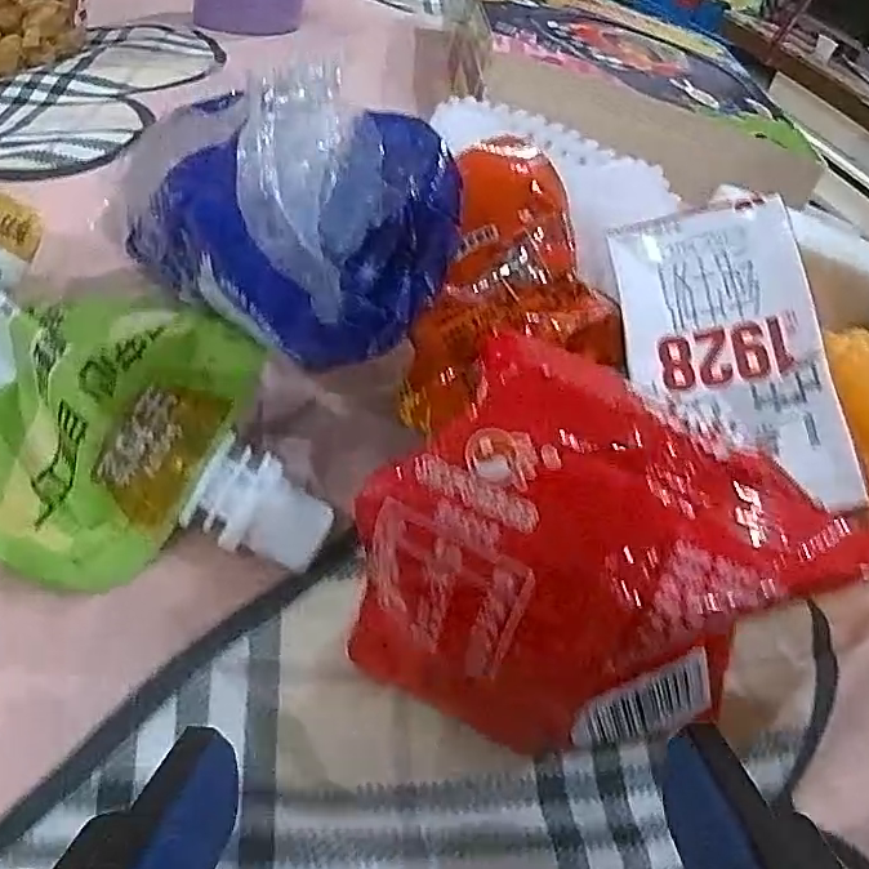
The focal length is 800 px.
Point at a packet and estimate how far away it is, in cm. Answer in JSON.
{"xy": [570, 555], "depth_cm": 11.6}
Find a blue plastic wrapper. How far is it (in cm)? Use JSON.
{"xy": [304, 218], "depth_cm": 12.4}
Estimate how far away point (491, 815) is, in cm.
13.4
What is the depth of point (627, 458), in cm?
12.0
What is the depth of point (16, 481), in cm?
14.1
